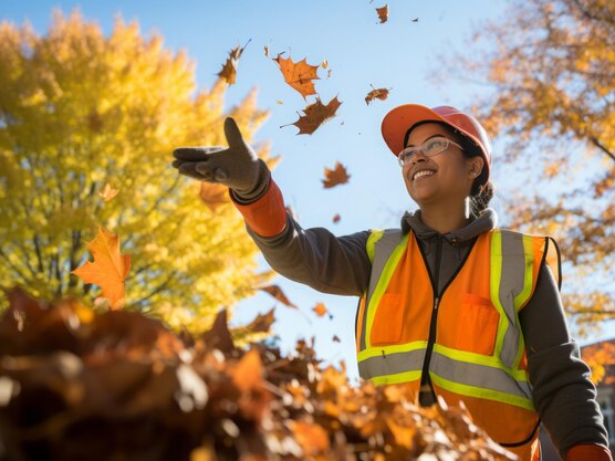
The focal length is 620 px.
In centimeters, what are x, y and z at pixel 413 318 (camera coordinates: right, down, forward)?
(38, 32, 224)

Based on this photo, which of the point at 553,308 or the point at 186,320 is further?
the point at 186,320

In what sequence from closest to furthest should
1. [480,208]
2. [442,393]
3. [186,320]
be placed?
[442,393]
[480,208]
[186,320]

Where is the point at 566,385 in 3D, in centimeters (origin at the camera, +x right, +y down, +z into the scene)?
(84, 50, 201)

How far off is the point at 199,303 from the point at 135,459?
891cm

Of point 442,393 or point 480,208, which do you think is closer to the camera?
point 442,393

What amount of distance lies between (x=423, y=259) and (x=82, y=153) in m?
8.34

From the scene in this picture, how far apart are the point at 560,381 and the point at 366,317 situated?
0.70 meters

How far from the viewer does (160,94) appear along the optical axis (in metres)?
10.1

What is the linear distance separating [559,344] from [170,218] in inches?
311

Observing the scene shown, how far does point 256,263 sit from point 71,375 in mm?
9489

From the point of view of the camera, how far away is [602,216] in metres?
9.27

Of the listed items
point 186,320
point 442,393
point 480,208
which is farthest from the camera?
point 186,320

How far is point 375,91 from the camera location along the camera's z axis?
10.4ft

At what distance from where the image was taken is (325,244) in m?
2.41

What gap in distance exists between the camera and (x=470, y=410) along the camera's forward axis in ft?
6.69

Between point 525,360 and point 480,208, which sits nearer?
point 525,360

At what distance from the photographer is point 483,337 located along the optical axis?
2108mm

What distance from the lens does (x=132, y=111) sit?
9.73 metres

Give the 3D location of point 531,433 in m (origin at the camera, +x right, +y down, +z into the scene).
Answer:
(0.76, 0.69, 2.09)

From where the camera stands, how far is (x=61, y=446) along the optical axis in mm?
557

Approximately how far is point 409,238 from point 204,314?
702 cm

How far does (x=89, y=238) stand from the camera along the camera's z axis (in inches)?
356
